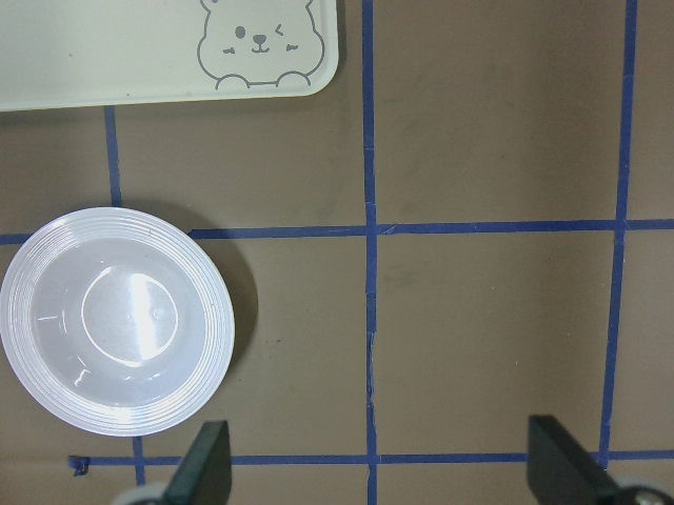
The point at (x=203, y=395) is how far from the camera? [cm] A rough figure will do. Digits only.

48

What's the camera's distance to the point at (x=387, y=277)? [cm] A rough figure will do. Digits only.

48

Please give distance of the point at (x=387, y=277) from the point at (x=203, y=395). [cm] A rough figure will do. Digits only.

21

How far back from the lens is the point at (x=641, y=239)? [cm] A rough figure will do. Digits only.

47

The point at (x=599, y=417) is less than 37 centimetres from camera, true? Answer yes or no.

No

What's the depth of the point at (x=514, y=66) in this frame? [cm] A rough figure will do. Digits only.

45

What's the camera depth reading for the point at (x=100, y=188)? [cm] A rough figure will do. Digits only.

48

